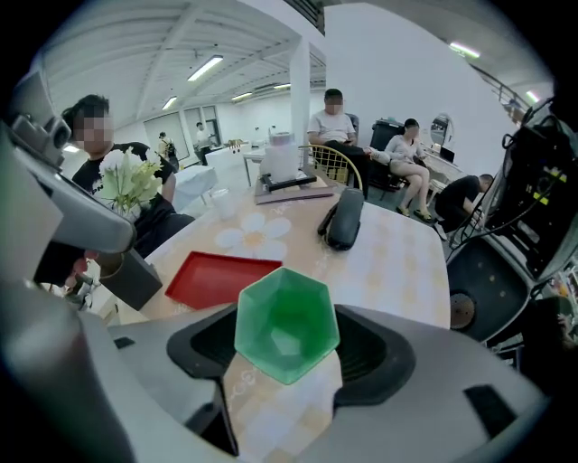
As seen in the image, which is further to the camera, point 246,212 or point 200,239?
point 246,212

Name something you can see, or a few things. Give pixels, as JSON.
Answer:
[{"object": "green six-sided cup", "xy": [287, 326]}]

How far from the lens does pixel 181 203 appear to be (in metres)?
1.328

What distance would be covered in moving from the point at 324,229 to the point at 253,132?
5783 mm

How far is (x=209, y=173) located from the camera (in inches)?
60.04

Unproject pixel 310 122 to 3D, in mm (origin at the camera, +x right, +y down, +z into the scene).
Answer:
(237, -1274, 1285)

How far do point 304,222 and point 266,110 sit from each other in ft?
17.481

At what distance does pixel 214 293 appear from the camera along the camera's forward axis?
0.649 ft

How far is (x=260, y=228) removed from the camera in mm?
314

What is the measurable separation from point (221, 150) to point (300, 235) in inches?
161.73

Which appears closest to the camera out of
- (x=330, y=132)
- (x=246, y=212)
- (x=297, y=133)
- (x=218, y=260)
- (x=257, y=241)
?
(x=218, y=260)

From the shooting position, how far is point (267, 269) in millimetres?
227

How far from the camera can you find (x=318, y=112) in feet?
4.009

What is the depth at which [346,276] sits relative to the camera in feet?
0.701

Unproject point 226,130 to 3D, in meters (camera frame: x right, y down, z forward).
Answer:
(-2.375, -3.913, 4.129)

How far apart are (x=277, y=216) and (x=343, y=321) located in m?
0.299

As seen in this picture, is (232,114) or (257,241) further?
(232,114)

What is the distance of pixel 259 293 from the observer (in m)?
0.091
